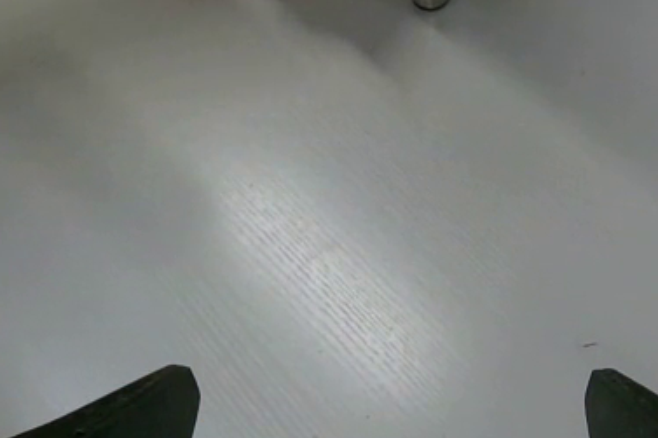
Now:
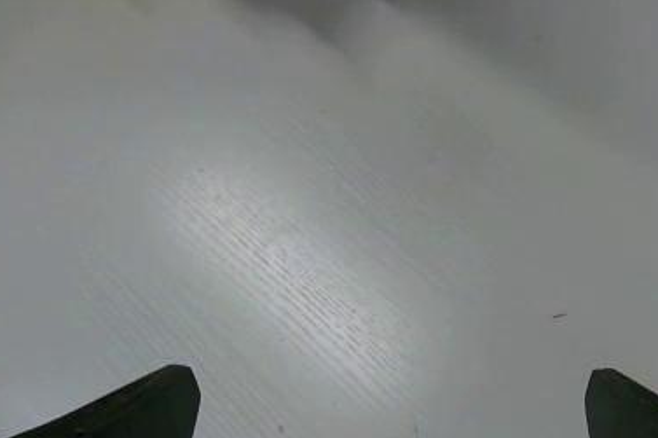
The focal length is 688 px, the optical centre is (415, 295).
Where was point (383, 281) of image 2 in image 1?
[419, 301]
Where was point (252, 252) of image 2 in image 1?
[295, 265]
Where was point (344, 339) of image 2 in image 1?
[380, 355]
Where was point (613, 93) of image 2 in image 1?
[653, 129]
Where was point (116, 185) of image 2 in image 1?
[170, 195]
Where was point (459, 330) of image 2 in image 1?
[491, 353]
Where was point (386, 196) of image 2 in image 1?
[427, 218]
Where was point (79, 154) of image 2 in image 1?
[137, 163]
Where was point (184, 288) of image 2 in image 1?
[229, 297]
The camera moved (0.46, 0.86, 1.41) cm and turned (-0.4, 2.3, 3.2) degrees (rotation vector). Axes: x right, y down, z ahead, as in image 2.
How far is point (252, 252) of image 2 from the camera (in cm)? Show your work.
Match in image 1: (295, 265)
Lens distortion: small
With the camera's turn undone = (295, 265) rotated by (0.4, -2.3, -3.2) degrees = (265, 268)
Shift in y = 268 - 252 = 16 px
Pixels from centre = 268 - 295 = -27 px
Depth = (focal length × move down - pixels from centre × move ahead) / shift = (688 × 0.86 - (-27) × 1.41) / 16 = (591.68 - (-38.07)) / 16 = 629.75 / 16 = 39.4 cm
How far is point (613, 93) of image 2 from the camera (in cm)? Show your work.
Match in image 1: (653, 129)
Lens distortion: small
With the camera's turn undone = (653, 129) rotated by (0.4, -2.3, -3.2) degrees = (613, 114)
Shift in y = 114 - 93 = 21 px
Pixels from centre = 114 - 295 = -181 px
Depth = (focal length × move down - pixels from centre × move ahead) / shift = (688 × 0.86 - (-181) × 1.41) / 21 = (591.68 - (-255.21)) / 21 = 846.89 / 21 = 40.3 cm
